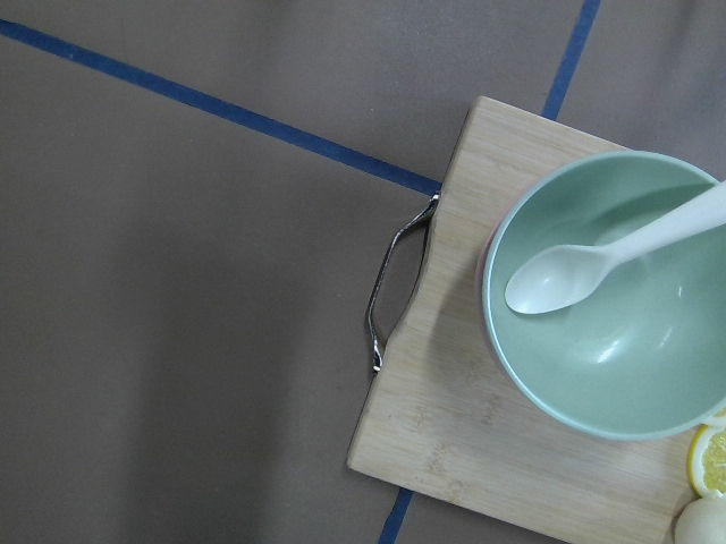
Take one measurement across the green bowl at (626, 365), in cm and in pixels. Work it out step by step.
True span ≈ 13.2 cm
Opposite edges: (602, 154), (602, 436)
Span in the image = 436 − 154 = 282 px
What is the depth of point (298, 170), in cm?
32.1
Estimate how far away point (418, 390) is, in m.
0.32
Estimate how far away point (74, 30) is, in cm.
31.7
